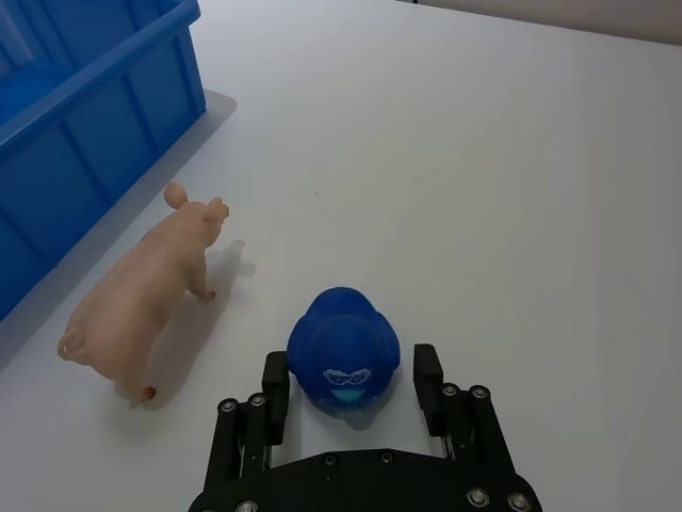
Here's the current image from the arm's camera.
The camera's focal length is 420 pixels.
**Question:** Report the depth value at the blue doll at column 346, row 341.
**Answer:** 15.6 centimetres

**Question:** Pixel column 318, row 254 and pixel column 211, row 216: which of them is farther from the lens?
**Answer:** pixel column 318, row 254

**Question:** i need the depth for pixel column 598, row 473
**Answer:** 16.2 centimetres

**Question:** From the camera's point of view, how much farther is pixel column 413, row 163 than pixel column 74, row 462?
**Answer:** 11.3 centimetres

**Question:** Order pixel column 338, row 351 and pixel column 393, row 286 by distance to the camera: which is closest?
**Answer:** pixel column 338, row 351

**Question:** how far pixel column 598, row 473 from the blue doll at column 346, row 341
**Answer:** 11.1 centimetres

